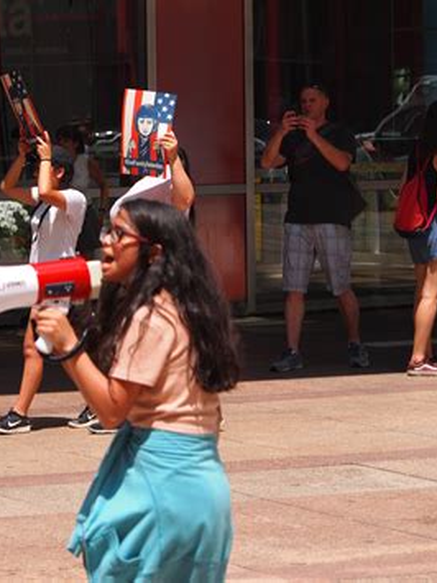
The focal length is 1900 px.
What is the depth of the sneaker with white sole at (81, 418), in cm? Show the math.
Opposite edges: (68, 426), (90, 408)
Real size ≈ 15.9 cm
Apparent size = √((90 - 68)² + (426 - 408)²) = 28 px
Depth = focal length · real size / apparent size = 1900 · 15.9 / 28 = 1078.9 cm
